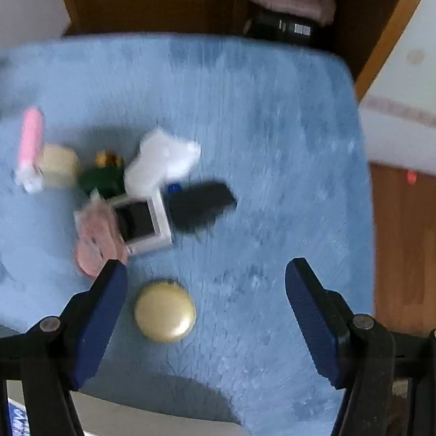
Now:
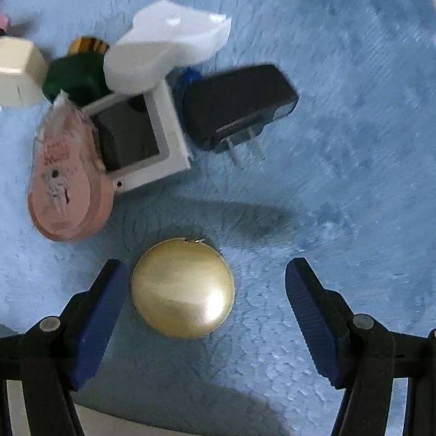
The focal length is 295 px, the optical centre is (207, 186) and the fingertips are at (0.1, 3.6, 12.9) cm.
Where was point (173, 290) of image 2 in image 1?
[158, 312]
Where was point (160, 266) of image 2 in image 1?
[151, 298]
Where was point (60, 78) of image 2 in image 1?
[94, 181]
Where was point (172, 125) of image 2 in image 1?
[163, 218]
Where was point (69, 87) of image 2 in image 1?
[101, 188]
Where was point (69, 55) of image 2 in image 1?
[99, 166]
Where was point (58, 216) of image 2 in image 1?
[95, 266]
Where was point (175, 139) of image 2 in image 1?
[164, 225]
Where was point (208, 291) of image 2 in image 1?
[179, 314]
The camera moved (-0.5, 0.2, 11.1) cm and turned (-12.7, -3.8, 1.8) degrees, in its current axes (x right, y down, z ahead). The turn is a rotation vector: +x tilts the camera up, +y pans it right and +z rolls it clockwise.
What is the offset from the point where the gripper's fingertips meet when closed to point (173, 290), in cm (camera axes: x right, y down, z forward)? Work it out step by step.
In image 1: (158, 312)
Lens distortion: too large to triangulate
Estimated depth ≈ 13.7 cm
Right of the camera ≈ -1.7 cm
Down from the camera ≈ 5.1 cm
Offset = (right, down, depth) - fingertips = (-1.7, 5.1, 13.7) - (0.1, 3.6, 12.9) = (-1.8, 1.5, 0.8) cm
Is that point where the fingertips would close? maybe
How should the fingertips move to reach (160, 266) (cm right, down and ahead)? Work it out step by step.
In image 1: (151, 298)
Lens distortion: too large to triangulate
Estimated depth ≈ 14.0 cm
Right of the camera ≈ -2.4 cm
Down from the camera ≈ 3.9 cm
Offset = (right, down, depth) - fingertips = (-2.4, 3.9, 14.0) - (0.1, 3.6, 12.9) = (-2.5, 0.3, 1.1) cm
Is that point where the fingertips would close? maybe
